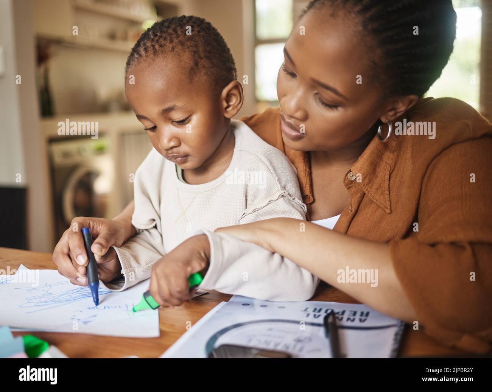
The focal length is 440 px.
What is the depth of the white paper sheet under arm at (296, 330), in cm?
59.5
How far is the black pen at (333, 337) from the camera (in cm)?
57.1
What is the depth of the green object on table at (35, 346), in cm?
56.5
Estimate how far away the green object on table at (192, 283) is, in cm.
64.6
